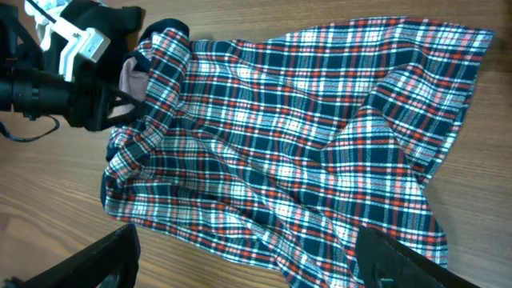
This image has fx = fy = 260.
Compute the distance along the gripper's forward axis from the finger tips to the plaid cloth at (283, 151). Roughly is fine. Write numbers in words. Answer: Twenty-seven centimetres
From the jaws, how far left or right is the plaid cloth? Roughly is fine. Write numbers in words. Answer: Right: four centimetres
